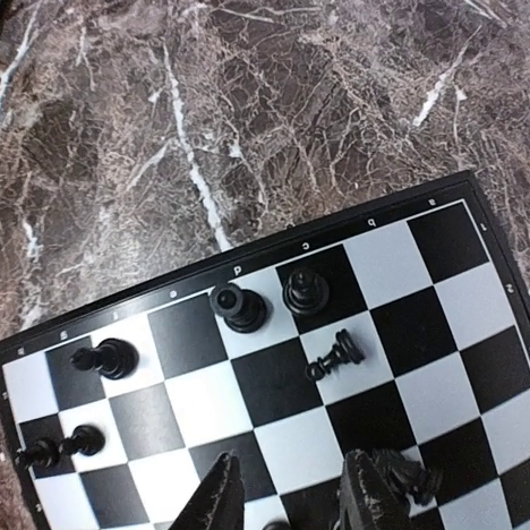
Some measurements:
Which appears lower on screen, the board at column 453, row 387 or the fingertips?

The fingertips

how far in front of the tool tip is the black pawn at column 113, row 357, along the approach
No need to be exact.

6 centimeters

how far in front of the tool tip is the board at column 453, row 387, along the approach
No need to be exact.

6 centimeters

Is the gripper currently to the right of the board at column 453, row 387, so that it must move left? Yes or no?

No

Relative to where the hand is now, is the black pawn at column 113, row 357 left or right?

Left

